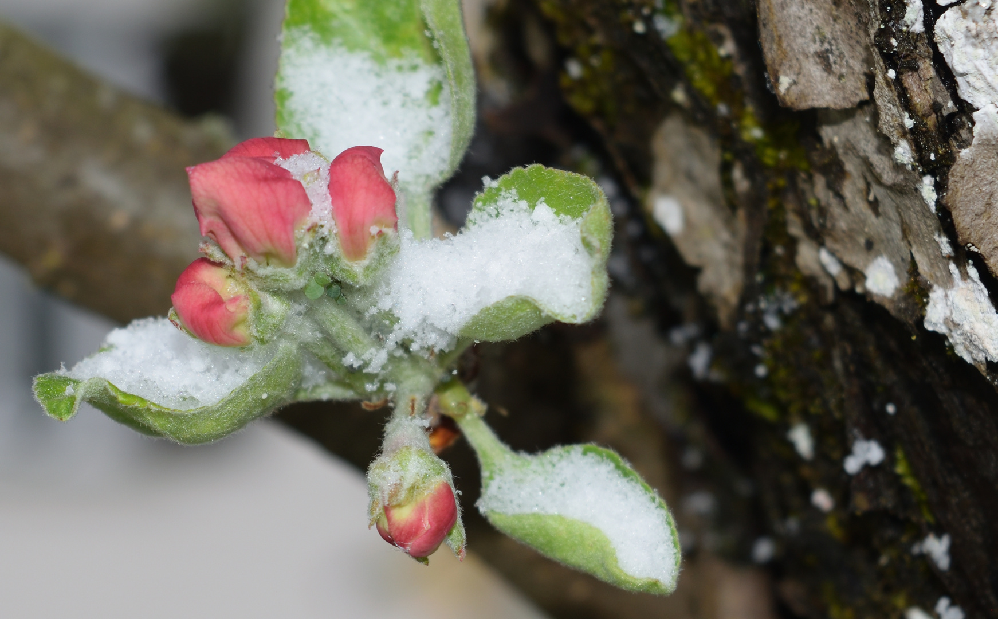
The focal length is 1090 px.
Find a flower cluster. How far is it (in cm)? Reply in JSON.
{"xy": [270, 226], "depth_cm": 9.6}
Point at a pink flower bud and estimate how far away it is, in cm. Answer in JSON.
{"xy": [251, 200], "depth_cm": 9.5}
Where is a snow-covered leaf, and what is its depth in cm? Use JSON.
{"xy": [176, 383], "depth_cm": 10.7}
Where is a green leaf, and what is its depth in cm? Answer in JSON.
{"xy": [173, 419], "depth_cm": 10.1}
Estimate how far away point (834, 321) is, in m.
0.134
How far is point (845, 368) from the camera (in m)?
0.134
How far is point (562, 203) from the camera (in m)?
0.103
